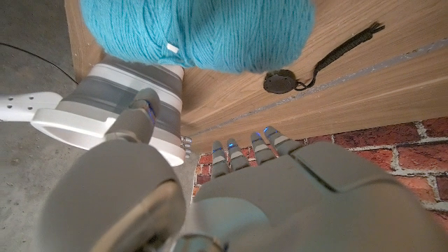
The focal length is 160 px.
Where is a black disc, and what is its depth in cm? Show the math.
Position in the image: (281, 82)
Endpoints: (263, 82), (296, 82)
Span in the image = 296 - 263 = 33 px
Physical span ~ 6.7 cm
Distance = focal length * physical span / span in the image = 160 * 6.7 / 33 = 32.5 cm
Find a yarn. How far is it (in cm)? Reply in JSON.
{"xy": [203, 28], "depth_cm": 18.0}
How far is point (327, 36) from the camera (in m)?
0.249
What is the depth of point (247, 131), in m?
0.643
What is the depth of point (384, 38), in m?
0.240
